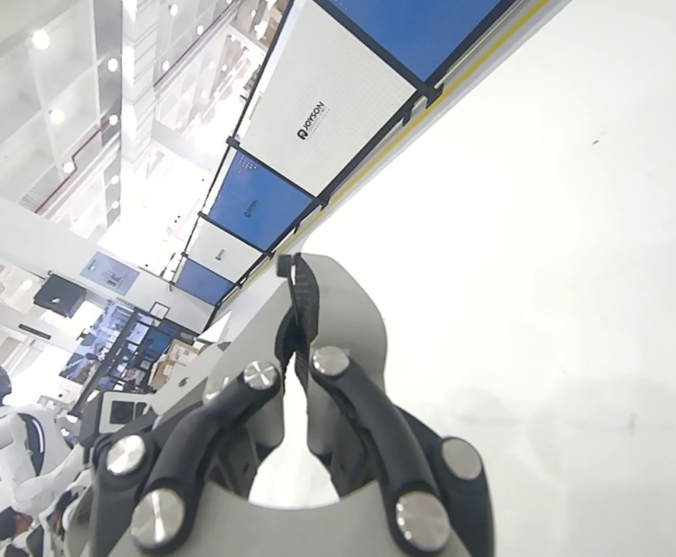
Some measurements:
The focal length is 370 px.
<question>How do pixel <100, 109> and pixel <384, 107> compare, which is closer to the camera?</question>
<answer>Pixel <384, 107>.</answer>
<question>Work out how far pixel <48, 75> is from the camera's viewpoint. In centimetres, please.</question>
<answer>~482 centimetres.</answer>
<question>Quick one: pixel <475, 388> or pixel <537, 469>, which is farther out from the camera?</question>
<answer>Pixel <475, 388>.</answer>
<question>Compared with pixel <176, 331>, is pixel <212, 93> farther from the camera?</question>
<answer>Yep.</answer>
<question>So how far is pixel <48, 75> from pixel <212, 93> in centimetres?</question>
<answer>~264 centimetres.</answer>
<question>How far does pixel <537, 469> sit from pixel <100, 109> in centimetres?</question>
<answer>~791 centimetres.</answer>
